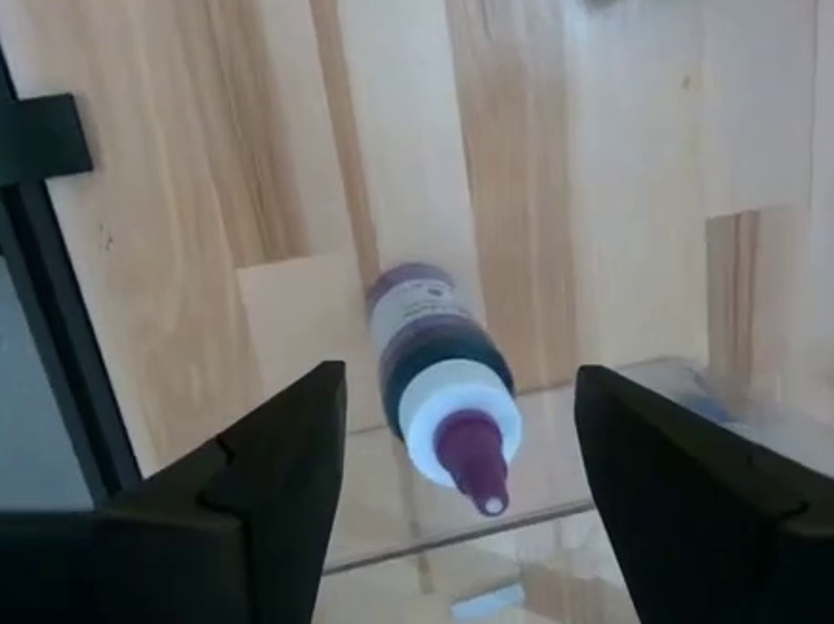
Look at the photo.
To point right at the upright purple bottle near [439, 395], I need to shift 3mm to the left and 18mm down.
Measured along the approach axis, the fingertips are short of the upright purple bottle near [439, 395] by 28mm.
